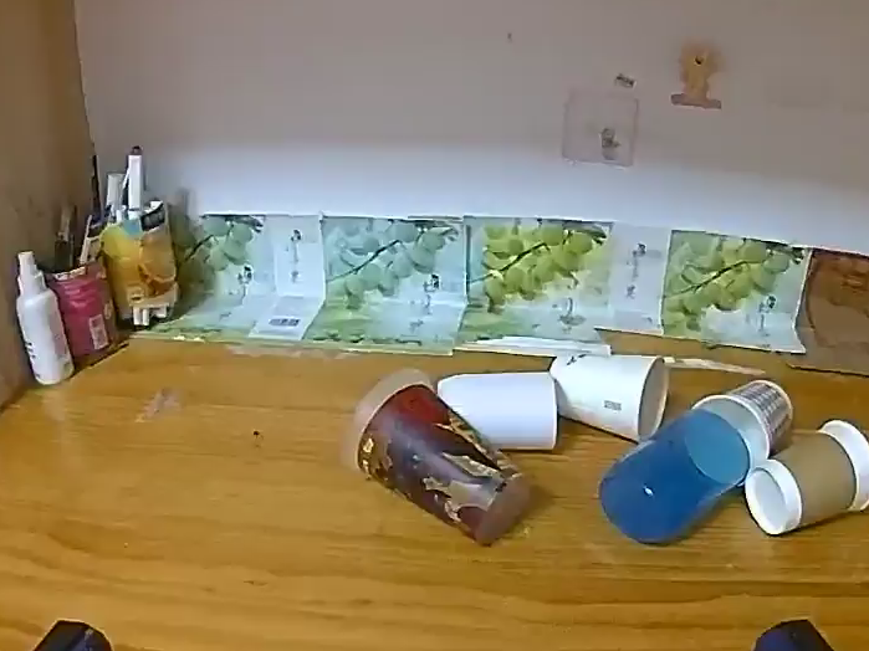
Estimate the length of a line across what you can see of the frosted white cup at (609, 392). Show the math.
Actual size ≈ 6.1 cm
Edges: (609, 355), (609, 431)
Size in the image = 431 - 355 = 76 px
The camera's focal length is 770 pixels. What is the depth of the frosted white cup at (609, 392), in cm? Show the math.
Distance from the camera = focal length * actual size / size in the image = 770 * 6.1 / 76 = 61.8 cm
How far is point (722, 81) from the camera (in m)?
0.658
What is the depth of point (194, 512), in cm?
55.3
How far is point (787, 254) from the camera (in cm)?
74.0
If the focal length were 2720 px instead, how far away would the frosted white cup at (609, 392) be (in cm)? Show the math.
Distance from the camera = focal length * actual size / size in the image = 2720 * 6.1 / 76 = 218.3 cm
